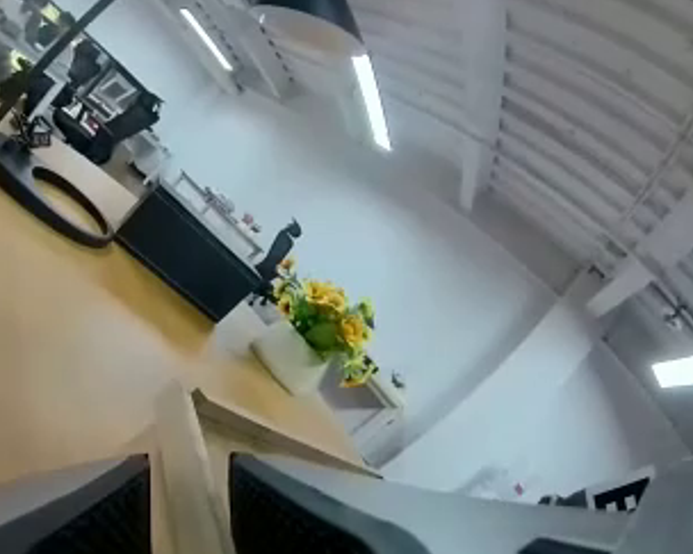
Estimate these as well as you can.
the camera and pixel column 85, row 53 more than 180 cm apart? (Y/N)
Y
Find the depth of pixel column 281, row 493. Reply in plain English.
Roughly 8 cm.
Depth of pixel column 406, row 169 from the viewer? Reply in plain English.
Close to 464 cm.
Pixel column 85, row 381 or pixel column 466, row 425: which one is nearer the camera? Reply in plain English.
Pixel column 85, row 381 is in front.
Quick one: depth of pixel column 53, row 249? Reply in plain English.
It's 23 cm away.
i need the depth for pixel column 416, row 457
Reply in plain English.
334 cm, roughly.
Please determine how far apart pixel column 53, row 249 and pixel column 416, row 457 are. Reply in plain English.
Somewhere around 371 cm.
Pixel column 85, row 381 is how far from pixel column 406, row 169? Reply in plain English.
Around 480 cm.
